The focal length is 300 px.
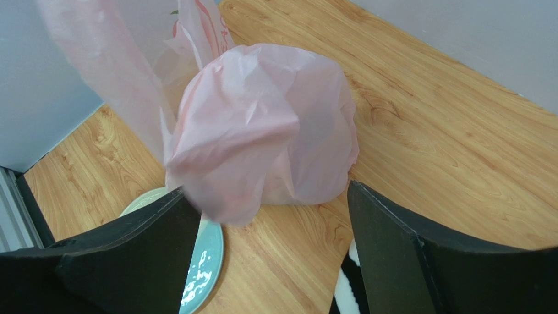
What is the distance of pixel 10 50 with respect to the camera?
487mm

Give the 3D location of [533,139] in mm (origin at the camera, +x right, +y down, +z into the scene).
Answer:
(359, -25, 416)

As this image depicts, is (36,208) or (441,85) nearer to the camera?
(441,85)

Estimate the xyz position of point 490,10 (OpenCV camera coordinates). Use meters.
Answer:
(0.275, -0.190, 0.381)

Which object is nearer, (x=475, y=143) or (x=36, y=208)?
(x=475, y=143)

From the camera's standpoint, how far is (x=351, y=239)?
0.421 meters

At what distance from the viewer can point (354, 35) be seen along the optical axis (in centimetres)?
53.9

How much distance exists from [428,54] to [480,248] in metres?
0.511

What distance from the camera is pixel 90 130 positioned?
0.592m

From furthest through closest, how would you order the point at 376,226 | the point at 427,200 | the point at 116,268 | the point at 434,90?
the point at 434,90, the point at 427,200, the point at 376,226, the point at 116,268

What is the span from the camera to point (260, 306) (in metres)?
0.415

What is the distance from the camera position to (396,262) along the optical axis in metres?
0.090

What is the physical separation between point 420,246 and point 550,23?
425mm

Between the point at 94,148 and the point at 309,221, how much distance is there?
44.5 cm

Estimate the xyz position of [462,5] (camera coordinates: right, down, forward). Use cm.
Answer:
(25.3, -20.8, 40.3)

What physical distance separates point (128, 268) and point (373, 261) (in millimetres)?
82

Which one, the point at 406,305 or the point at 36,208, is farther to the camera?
the point at 36,208

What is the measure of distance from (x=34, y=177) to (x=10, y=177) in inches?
3.05

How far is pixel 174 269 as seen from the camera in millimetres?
110

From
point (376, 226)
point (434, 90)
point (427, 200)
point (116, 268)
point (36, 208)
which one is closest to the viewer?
point (116, 268)

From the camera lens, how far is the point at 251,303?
1.374 feet

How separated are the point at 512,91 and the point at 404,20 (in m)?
0.200

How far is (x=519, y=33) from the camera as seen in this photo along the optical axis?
375 millimetres
